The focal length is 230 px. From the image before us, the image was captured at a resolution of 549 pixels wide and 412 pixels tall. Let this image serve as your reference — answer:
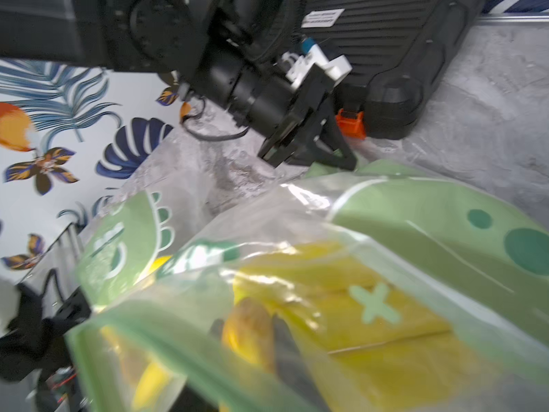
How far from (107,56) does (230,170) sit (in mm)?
267

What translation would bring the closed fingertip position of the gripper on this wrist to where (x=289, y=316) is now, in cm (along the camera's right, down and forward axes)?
(1.9, 2.7, 7.8)

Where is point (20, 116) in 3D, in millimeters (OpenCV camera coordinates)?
(-511, -167, 408)

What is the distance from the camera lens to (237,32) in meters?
0.215

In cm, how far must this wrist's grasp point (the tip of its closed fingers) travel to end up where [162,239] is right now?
22.1

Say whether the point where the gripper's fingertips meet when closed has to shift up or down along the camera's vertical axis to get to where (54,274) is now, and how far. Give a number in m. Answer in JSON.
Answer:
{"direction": "down", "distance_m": 0.091}

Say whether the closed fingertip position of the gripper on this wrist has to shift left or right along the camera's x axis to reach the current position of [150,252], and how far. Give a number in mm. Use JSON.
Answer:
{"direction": "left", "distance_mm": 143}

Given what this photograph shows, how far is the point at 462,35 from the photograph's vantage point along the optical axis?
339 mm

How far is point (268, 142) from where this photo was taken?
10.21 inches

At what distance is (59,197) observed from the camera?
503 millimetres

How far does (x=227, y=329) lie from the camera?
7.8 centimetres

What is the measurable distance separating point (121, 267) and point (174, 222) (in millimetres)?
81

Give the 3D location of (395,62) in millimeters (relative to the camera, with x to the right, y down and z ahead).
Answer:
(149, -168, 303)

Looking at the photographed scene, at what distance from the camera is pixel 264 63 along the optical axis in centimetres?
23.0

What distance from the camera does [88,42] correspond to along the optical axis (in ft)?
0.503

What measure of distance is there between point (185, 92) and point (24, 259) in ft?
2.007

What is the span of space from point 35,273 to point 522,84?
3.093 ft

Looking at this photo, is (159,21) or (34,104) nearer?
(159,21)

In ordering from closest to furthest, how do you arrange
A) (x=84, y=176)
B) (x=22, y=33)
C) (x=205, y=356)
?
(x=205, y=356)
(x=22, y=33)
(x=84, y=176)

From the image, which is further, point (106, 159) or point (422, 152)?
point (106, 159)

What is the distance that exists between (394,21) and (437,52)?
0.266 feet

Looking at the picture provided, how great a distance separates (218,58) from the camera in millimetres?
218

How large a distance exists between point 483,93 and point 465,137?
72 mm

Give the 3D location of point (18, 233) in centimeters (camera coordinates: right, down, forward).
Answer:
(-58.8, 5.9, 46.9)

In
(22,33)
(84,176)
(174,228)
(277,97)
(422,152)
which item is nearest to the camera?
(22,33)

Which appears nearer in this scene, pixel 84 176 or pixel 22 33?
pixel 22 33

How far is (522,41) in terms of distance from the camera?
1.146ft
